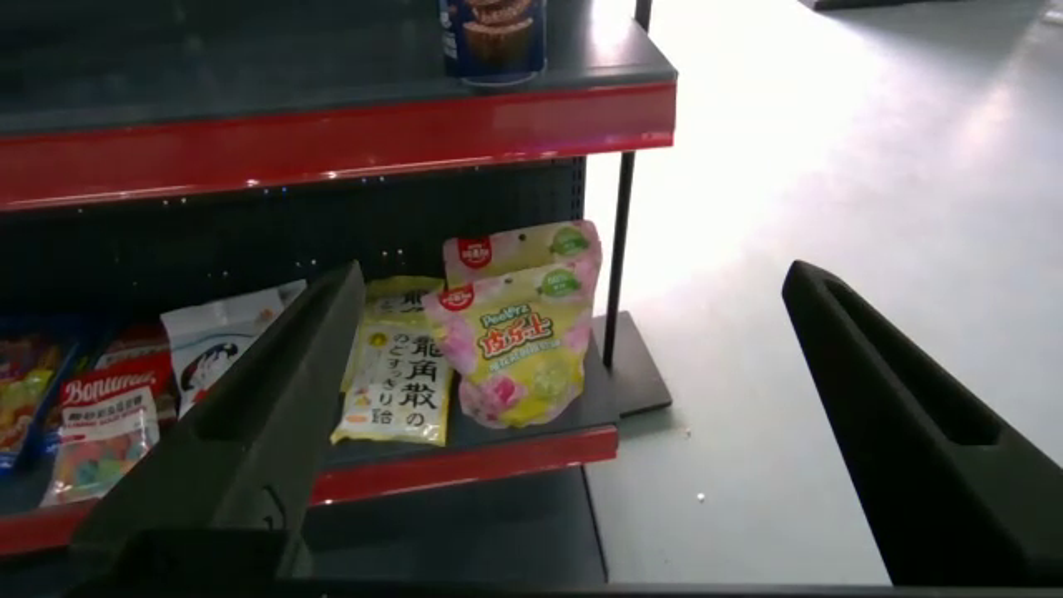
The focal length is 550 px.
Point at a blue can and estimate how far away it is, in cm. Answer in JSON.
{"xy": [492, 27], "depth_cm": 29.8}
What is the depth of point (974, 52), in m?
2.246
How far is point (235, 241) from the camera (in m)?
0.713
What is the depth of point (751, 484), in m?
1.082
